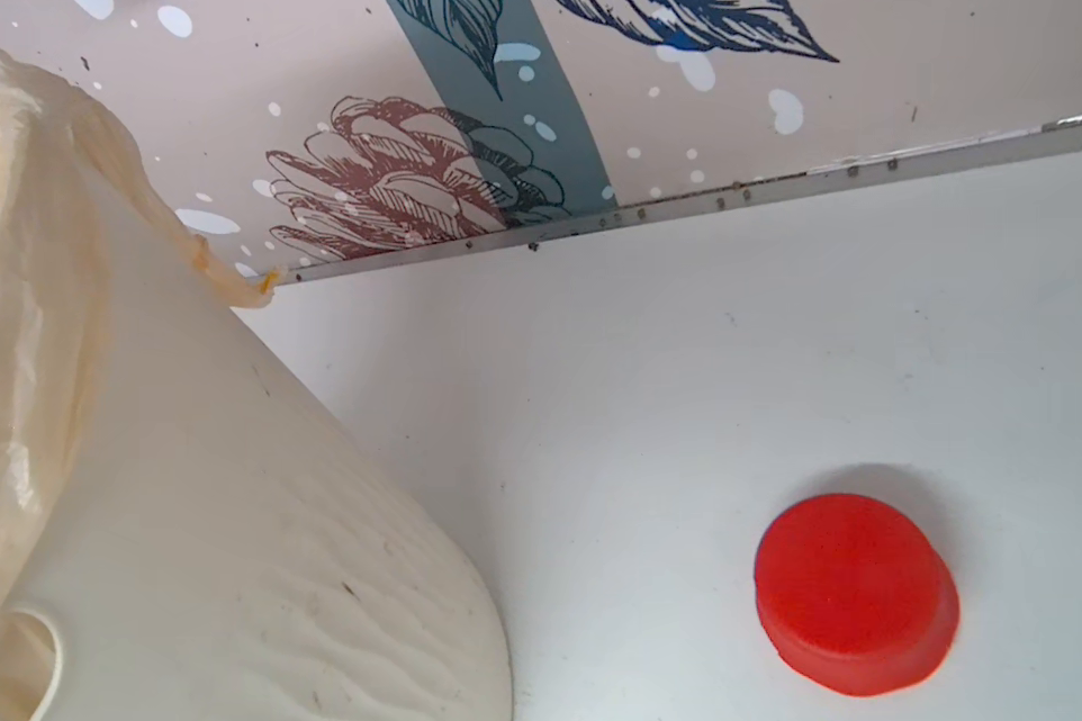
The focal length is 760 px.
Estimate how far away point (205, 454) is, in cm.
20.5
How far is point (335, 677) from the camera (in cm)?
24.5
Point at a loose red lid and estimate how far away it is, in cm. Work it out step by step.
Position in the image: (855, 592)
Opposite edges: (778, 654), (928, 540)
Size in pixels = sqrt((928 - 778)**2 + (654 - 540)**2) = 188 px
True size ~ 6.9 cm
Depth = focal length * true size / size in pixels = 760 * 6.9 / 188 = 27.9 cm
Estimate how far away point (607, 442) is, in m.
0.412
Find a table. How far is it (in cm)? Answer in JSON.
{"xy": [692, 405], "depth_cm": 39.7}
